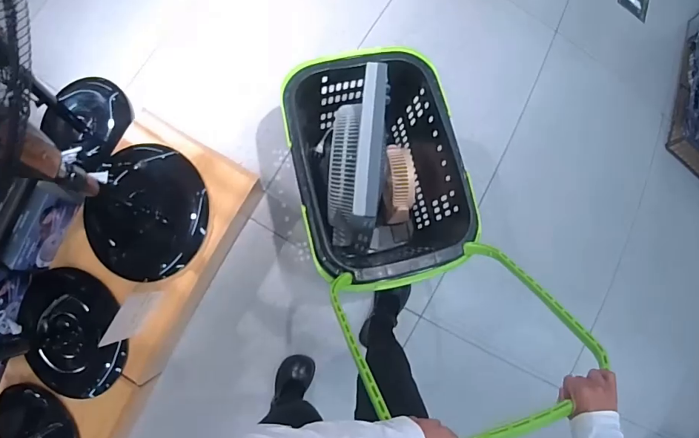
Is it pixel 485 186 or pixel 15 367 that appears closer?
pixel 15 367

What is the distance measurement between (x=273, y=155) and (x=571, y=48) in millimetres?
1204

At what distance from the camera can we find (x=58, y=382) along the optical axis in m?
1.150

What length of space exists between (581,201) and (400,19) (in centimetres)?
89.0

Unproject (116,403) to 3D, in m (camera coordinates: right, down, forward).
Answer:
(-0.628, 0.503, 1.047)

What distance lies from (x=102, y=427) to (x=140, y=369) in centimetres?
21.6

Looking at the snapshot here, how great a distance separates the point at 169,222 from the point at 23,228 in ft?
1.341

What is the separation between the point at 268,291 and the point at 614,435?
1.023 meters

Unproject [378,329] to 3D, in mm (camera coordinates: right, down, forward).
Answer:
(81, 313, 1264)

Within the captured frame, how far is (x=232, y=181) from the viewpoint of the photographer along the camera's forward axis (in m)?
1.134

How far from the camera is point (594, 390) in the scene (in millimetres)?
522

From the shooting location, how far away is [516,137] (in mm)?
1448

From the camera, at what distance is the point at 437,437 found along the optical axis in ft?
1.660

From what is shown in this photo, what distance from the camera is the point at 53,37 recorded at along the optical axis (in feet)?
4.273

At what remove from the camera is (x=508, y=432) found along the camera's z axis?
0.518 metres

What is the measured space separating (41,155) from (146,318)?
62.5 cm

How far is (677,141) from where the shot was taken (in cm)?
150.9

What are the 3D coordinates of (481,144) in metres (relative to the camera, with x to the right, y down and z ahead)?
(0.431, -0.241, 1.429)

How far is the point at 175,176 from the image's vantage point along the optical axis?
1.193 metres

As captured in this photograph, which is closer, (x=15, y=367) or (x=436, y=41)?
(x=15, y=367)
